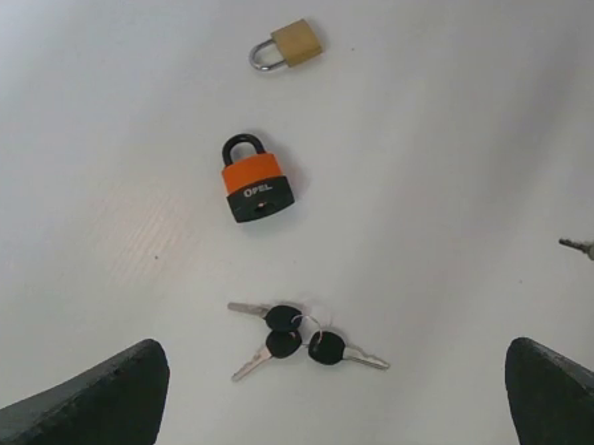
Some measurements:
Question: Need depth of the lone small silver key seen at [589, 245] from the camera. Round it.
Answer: Maybe 40 cm.

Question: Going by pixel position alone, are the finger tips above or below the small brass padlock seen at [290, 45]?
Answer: The finger tips appear below the small brass padlock seen at [290, 45] in the shot.

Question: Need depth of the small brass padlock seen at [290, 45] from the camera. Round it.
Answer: Maybe 47 cm.

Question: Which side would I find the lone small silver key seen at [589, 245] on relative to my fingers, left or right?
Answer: I'd say right.

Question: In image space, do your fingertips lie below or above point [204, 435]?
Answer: In the frame, the fingertips are above point [204, 435].

